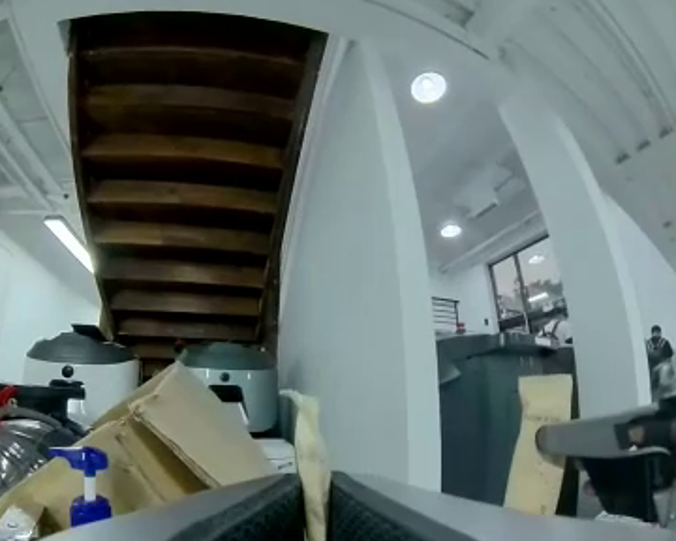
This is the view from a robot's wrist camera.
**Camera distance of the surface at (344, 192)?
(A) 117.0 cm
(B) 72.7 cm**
(A) 117.0 cm

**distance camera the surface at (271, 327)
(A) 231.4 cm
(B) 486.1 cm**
(A) 231.4 cm

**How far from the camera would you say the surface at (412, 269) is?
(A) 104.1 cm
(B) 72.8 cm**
(B) 72.8 cm

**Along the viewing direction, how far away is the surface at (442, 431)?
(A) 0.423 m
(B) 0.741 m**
(B) 0.741 m

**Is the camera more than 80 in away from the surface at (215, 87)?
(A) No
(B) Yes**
(A) No

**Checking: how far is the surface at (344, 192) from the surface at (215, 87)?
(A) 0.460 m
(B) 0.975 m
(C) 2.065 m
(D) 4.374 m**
(B) 0.975 m

